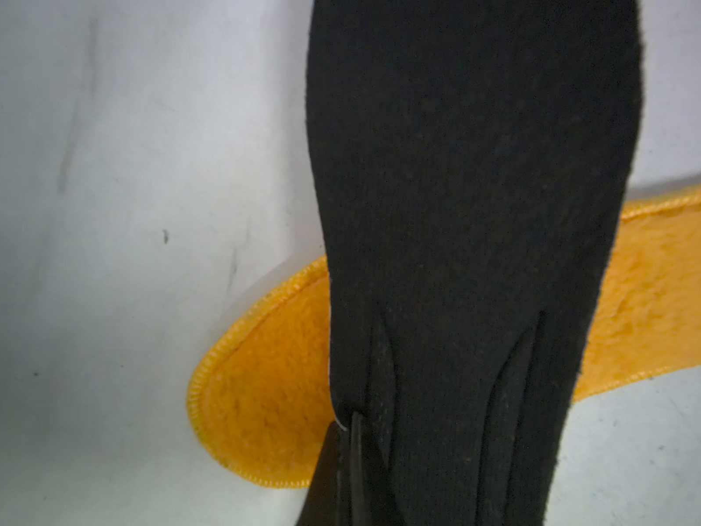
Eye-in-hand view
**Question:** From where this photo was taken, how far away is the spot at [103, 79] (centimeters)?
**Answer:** Roughly 7.5cm

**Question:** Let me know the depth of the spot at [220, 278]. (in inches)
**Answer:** Roughly 3.4in

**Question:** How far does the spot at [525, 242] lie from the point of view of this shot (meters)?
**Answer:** Roughly 0.082m

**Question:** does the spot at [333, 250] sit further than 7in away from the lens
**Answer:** No

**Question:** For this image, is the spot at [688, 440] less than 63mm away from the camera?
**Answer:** No

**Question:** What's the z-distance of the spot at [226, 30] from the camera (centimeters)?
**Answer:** Roughly 7.5cm

